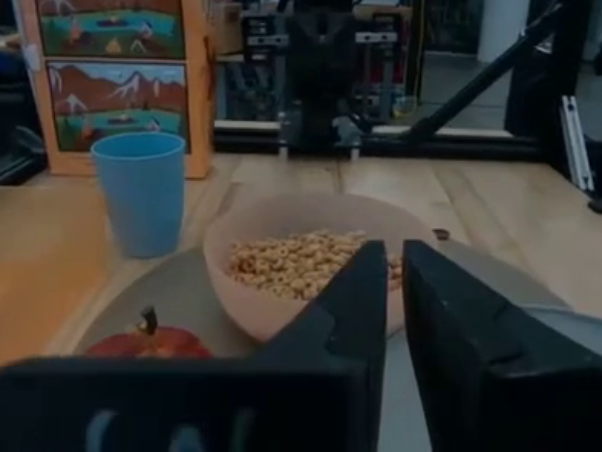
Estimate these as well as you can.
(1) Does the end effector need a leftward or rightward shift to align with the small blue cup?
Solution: left
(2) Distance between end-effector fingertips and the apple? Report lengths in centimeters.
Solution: 17.2 centimeters
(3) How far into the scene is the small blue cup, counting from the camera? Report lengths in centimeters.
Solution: 43.2 centimeters
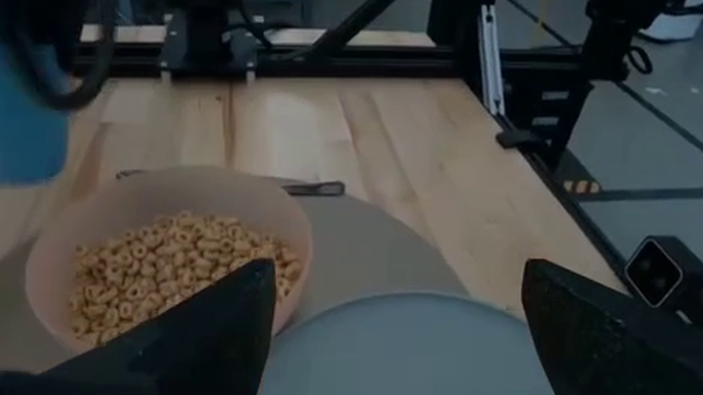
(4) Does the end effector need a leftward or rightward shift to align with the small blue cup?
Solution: left
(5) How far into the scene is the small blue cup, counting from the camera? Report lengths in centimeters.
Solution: 32.8 centimeters
